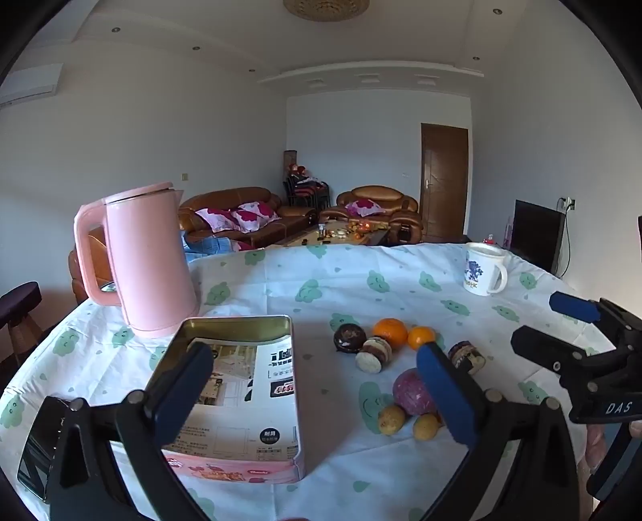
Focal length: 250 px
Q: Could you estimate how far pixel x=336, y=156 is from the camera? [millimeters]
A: approx. 4167 millimeters
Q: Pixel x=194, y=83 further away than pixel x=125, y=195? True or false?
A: true
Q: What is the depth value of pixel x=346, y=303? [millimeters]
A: approx. 429 millimeters
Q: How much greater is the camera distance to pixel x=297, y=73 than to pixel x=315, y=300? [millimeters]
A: approx. 2517 millimeters
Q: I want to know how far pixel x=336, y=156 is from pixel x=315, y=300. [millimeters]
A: approx. 4360 millimeters
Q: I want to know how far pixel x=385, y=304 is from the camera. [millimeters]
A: approx. 422 millimeters
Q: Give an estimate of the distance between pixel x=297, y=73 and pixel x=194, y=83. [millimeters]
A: approx. 1693 millimeters
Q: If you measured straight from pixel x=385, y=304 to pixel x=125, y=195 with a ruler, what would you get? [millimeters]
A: approx. 451 millimeters
